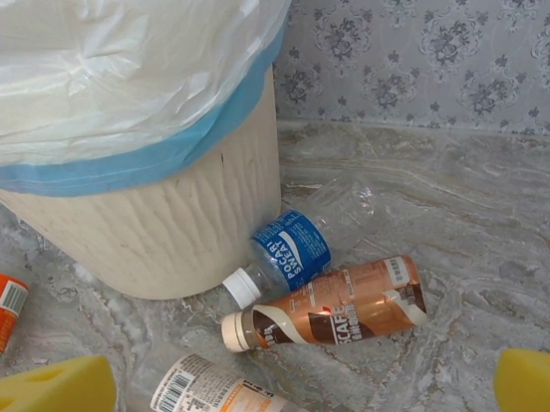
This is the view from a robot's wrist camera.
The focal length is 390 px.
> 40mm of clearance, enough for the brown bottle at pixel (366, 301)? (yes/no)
no
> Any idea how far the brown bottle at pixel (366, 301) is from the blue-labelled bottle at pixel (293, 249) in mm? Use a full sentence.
The actual distance between the brown bottle at pixel (366, 301) and the blue-labelled bottle at pixel (293, 249) is close to 73mm.
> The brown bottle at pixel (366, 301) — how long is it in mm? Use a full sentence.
Judging from the image, the brown bottle at pixel (366, 301) is about 161mm long.
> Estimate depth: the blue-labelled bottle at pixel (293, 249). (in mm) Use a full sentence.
The z-distance from the camera to the blue-labelled bottle at pixel (293, 249) is 323mm.
